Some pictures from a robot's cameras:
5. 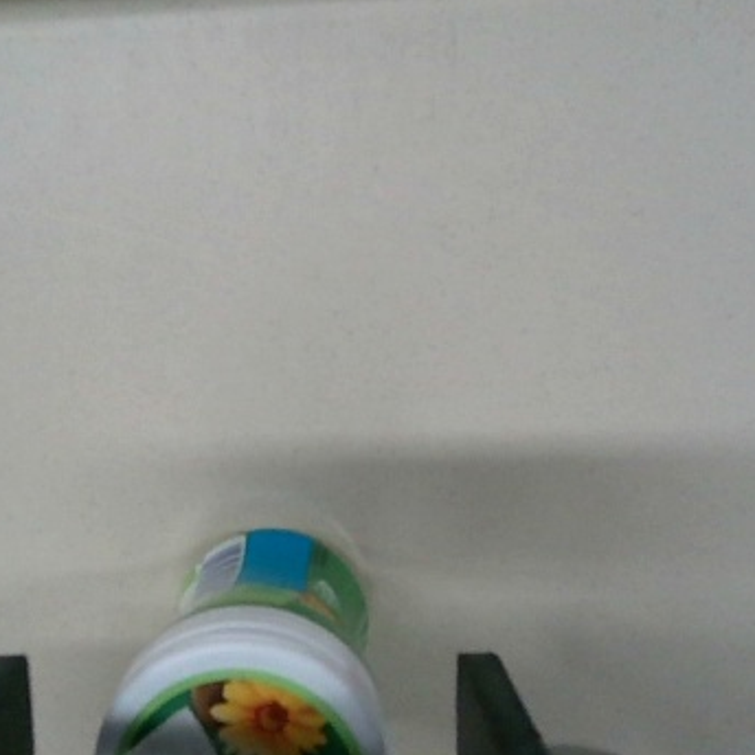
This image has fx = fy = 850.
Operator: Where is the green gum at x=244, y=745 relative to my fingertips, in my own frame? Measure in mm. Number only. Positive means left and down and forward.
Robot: 0, 11, -6
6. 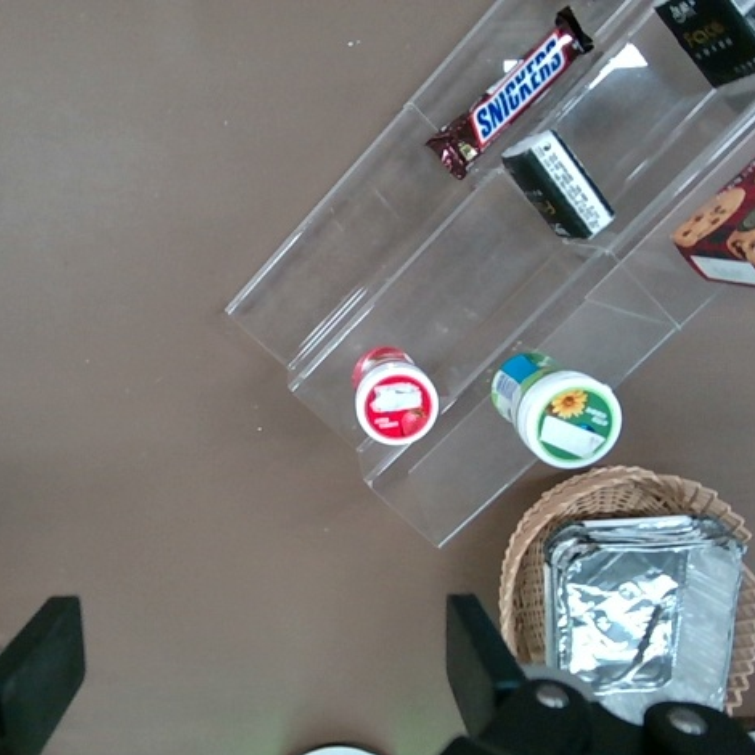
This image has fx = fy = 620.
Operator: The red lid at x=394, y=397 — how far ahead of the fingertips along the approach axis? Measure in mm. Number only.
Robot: 261
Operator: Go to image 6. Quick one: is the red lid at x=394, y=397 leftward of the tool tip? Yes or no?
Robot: no
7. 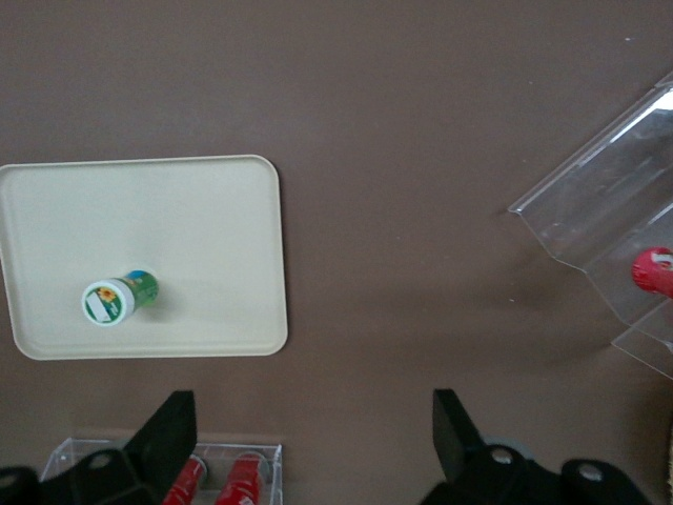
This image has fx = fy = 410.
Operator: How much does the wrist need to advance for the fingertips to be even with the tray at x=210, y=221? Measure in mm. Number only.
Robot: 388
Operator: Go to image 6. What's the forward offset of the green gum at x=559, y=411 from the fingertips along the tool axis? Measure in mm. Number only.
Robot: 198
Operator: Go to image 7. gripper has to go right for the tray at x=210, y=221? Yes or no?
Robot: no
